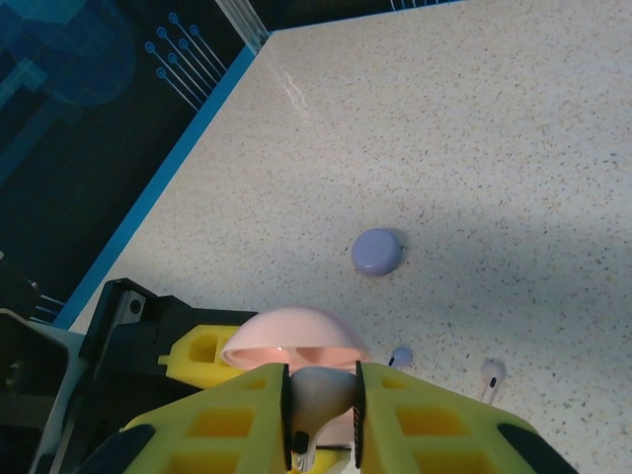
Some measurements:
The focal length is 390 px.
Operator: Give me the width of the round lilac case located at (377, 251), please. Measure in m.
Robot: approx. 0.049 m
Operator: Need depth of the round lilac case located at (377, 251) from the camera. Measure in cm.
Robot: approx. 37.7 cm
